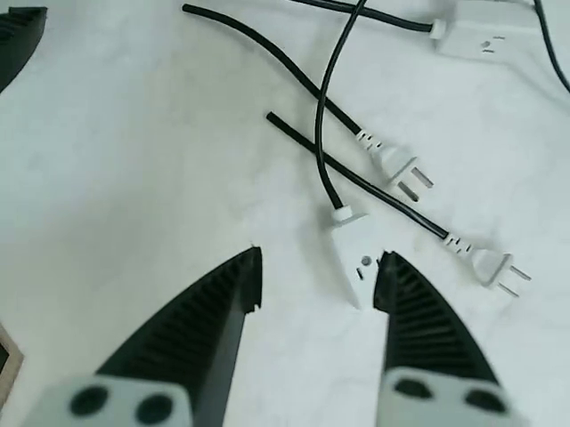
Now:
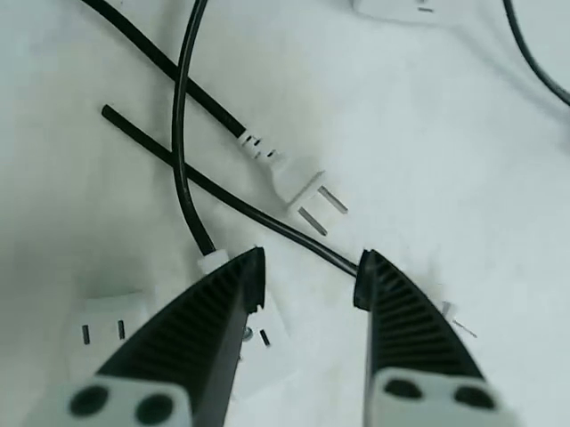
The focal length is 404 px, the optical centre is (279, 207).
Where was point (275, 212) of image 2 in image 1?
[381, 184]
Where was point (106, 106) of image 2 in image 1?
[270, 113]
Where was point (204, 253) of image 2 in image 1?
[335, 208]
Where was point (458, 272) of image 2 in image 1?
[516, 236]
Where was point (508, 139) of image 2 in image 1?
[552, 139]
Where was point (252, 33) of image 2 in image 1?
[367, 67]
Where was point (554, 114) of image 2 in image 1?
out of view
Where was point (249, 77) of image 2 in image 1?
[364, 95]
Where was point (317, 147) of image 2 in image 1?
[410, 142]
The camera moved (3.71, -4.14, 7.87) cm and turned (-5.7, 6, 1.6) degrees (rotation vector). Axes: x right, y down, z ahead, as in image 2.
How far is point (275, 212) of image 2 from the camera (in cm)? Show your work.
Same point in image 1: (381, 184)
Lens distortion: small
With the camera's turn undone = (381, 184) rotated by (5.7, -6, -1.6) degrees = (337, 142)
Parallax in y = 142 − 212 = -70 px
Pixels from centre = 142 − 207 = -65 px
Depth = (focal length × move down − pixels from centre × move ahead) / parallax = (404 × (-4.14) − (-65) × 7.87) / (-70) = (-1672.56 − (-511.55)) / (-70) = -1161.01 / (-70) = 16.6 cm
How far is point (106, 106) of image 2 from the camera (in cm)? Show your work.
Same point in image 1: (270, 113)
Lens distortion: small
With the camera's turn undone = (270, 113) rotated by (5.7, -6, -1.6) degrees = (223, 69)
Parallax in x = 223 − 106 = 117 px
Pixels from centre = 223 − 279 = -56 px
Depth = (focal length × move right − pixels from centre × move ahead) / parallax = (404 × 3.71 − (-56) × 7.87) / 117 = (1498.84 − (-440.72)) / 117 = 1939.56 / 117 = 16.6 cm
